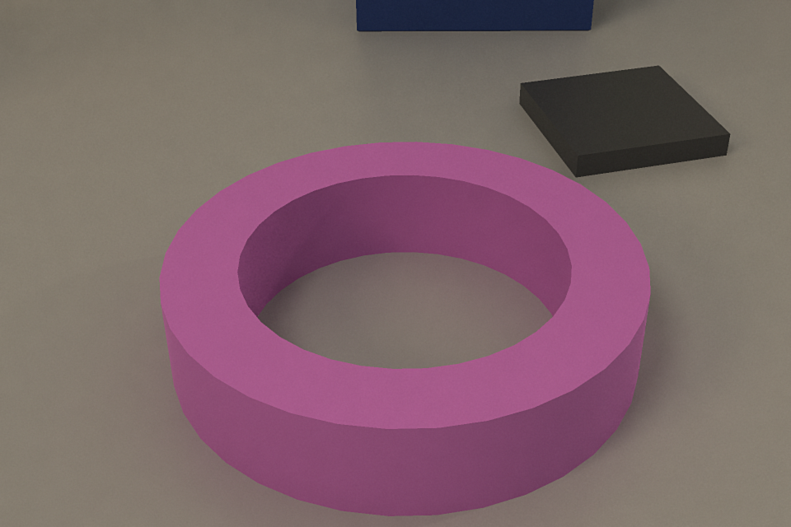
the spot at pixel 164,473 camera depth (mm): 239
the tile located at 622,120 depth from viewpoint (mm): 349
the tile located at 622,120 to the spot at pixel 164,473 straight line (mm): 184
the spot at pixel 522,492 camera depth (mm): 232
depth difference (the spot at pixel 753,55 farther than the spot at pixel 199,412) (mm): 162
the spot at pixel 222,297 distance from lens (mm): 249
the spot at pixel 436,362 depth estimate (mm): 268
